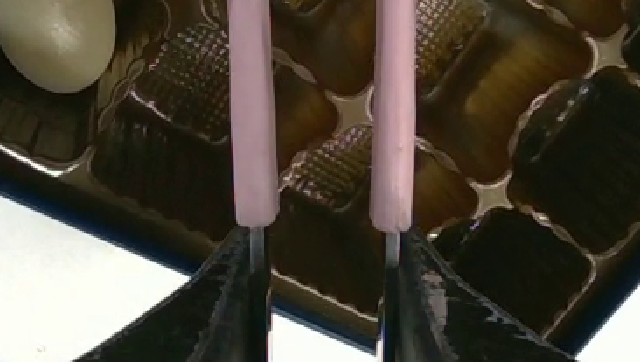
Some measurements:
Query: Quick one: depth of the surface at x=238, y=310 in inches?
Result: 3.9
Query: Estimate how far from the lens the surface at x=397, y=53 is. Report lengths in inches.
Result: 4.5
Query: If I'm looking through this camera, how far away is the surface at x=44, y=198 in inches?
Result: 6.1
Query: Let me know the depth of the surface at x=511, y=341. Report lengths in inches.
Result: 3.5
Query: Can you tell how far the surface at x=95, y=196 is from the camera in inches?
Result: 6.2
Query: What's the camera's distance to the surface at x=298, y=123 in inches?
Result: 7.0
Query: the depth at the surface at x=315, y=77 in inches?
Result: 6.7
